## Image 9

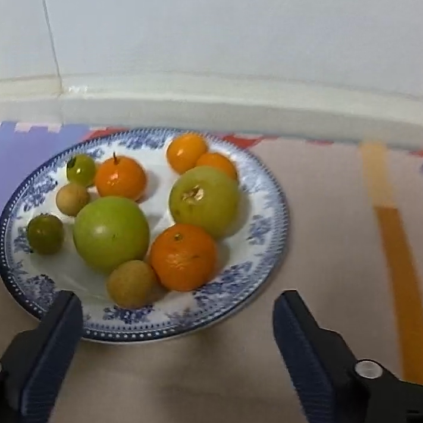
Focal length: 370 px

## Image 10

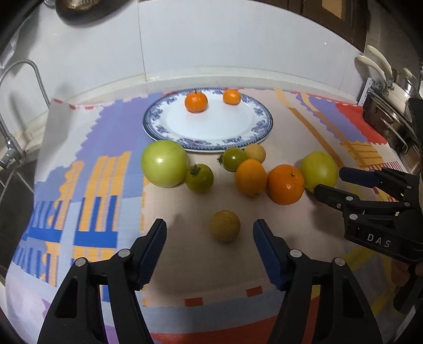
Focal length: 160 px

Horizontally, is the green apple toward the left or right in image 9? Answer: left
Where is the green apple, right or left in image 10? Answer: right
